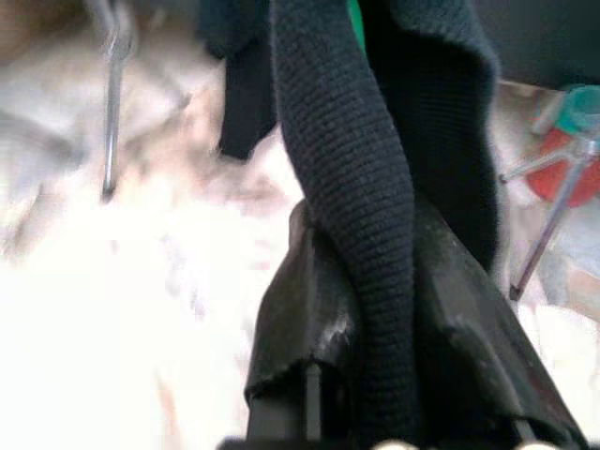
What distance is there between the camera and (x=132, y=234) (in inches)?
34.43

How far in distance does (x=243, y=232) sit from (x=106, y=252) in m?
0.311

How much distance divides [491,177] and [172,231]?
0.887 m

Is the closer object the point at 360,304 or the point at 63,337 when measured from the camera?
the point at 360,304

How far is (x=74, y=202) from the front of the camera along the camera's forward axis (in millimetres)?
897

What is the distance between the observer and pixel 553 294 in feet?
3.160

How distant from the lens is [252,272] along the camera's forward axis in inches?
34.51

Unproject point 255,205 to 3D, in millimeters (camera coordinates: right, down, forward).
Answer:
(-117, -39, 989)

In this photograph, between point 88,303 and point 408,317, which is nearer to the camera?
point 408,317

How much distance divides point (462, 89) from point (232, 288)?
812 millimetres

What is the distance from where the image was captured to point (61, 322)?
0.748 meters

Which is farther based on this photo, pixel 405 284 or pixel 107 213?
pixel 107 213

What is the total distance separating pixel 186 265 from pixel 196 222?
0.396ft

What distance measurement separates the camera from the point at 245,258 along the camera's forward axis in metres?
0.893

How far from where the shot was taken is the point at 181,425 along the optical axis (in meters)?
0.690

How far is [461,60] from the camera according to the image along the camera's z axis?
0.072m

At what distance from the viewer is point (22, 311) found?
2.452 feet

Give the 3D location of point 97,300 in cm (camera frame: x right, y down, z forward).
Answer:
(-42.4, 16.7, 78.0)

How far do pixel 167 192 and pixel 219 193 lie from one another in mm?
132

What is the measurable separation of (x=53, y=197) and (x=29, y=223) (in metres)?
0.084

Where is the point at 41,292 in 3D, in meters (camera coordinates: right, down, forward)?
(-0.535, 0.148, 0.773)
